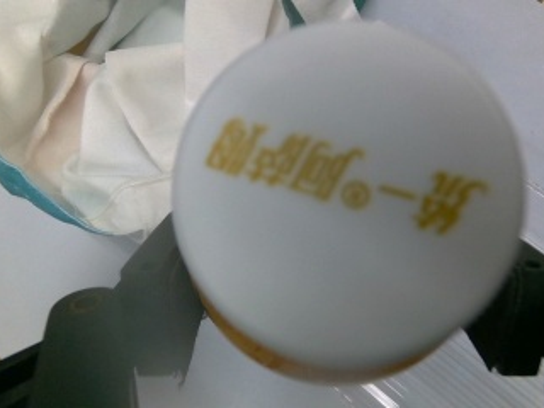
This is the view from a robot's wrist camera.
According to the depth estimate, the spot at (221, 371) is 28.8 centimetres from the camera.
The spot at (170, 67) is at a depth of 25.4 centimetres.
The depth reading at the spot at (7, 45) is 26.5 centimetres.
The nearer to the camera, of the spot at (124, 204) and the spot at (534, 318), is the spot at (534, 318).
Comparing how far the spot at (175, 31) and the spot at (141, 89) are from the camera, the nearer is the spot at (141, 89).
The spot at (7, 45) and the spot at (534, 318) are 33.4 centimetres apart.
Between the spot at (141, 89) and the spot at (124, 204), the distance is 8.6 centimetres.
